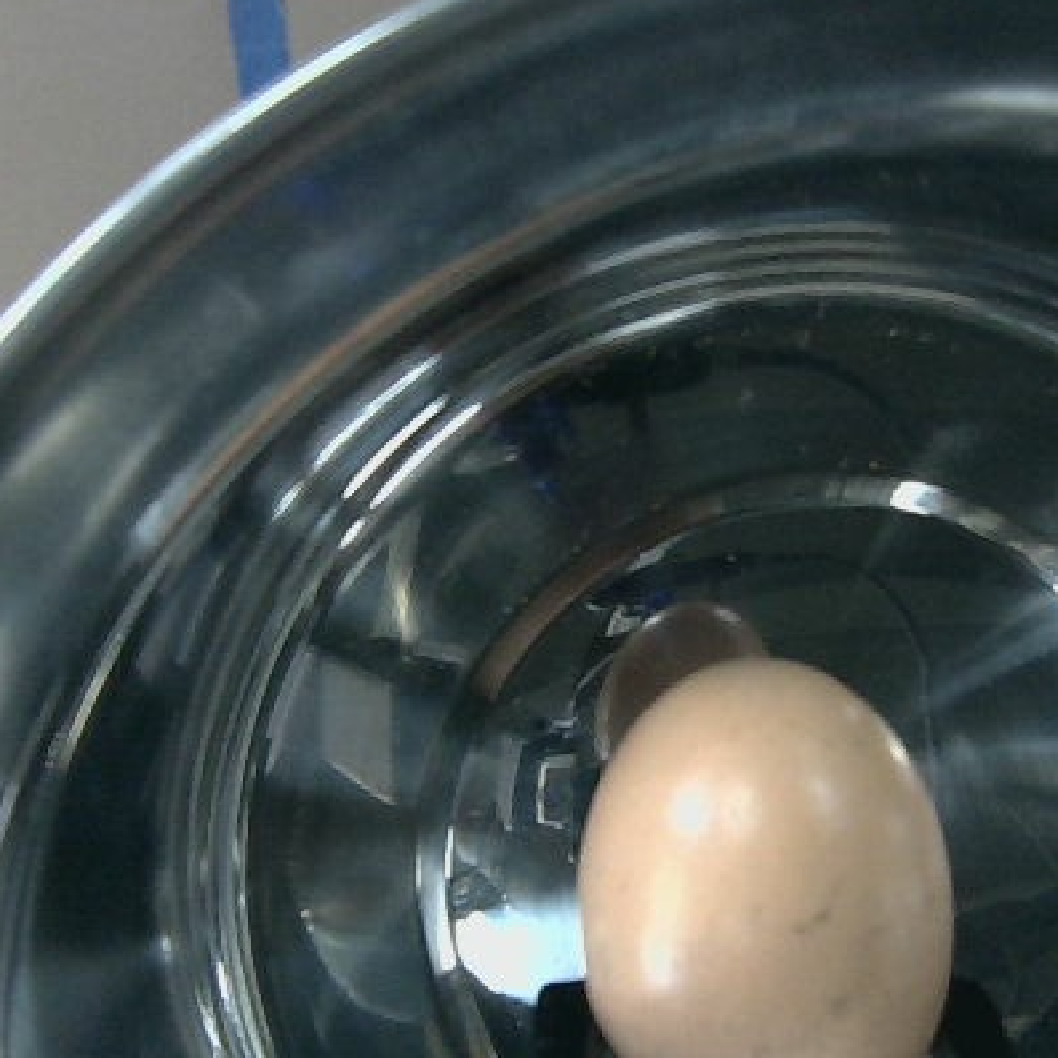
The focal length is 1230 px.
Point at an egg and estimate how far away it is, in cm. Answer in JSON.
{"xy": [766, 875], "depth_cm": 13.7}
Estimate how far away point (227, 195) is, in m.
0.11
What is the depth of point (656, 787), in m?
0.15
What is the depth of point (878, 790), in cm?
14.7
